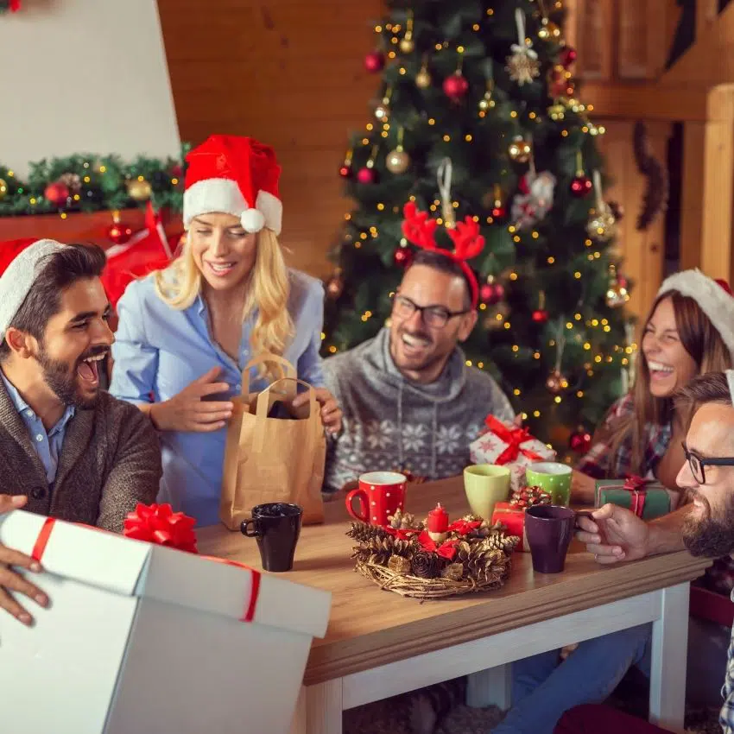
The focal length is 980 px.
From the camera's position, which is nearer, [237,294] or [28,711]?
[28,711]

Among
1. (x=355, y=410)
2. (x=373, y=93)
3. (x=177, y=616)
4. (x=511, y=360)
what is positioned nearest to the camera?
(x=177, y=616)

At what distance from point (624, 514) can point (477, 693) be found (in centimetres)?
86

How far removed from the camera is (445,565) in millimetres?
1623

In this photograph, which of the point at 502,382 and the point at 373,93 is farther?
the point at 373,93

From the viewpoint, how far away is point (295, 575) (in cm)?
170

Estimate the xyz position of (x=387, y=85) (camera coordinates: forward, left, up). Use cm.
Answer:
(372, -8, 106)

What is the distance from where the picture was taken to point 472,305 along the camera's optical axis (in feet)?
9.13

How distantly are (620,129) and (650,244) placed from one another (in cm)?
64

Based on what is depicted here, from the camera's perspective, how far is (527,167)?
3.74 m

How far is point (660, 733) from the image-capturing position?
1.72 m

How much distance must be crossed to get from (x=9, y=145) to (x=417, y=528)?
83.2 inches

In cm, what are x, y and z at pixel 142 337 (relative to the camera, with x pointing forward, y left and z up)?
(229, 52, 7)

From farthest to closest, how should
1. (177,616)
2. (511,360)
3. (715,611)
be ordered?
(511,360), (715,611), (177,616)

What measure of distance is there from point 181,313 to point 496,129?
174 centimetres

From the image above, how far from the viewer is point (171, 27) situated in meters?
4.19

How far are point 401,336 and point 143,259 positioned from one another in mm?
996

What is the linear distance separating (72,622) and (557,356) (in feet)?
9.31

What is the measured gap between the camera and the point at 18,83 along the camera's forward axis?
315 cm

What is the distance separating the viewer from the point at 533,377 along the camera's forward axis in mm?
3885

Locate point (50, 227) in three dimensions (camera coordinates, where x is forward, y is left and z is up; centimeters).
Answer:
(315, 101, 45)

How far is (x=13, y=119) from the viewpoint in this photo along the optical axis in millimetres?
3145

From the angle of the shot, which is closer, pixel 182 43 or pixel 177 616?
pixel 177 616
